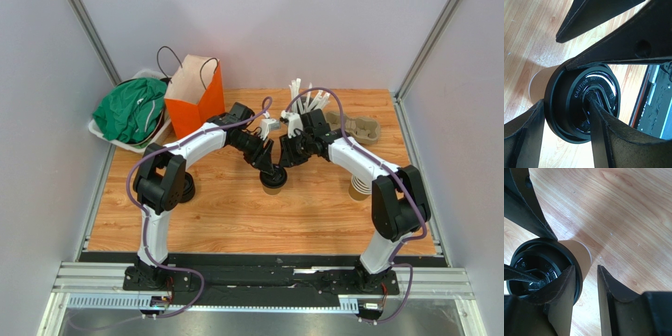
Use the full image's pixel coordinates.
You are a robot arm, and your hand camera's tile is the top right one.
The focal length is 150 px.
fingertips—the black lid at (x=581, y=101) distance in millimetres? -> 19 millimetres
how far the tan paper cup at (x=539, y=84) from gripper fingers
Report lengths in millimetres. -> 49 millimetres
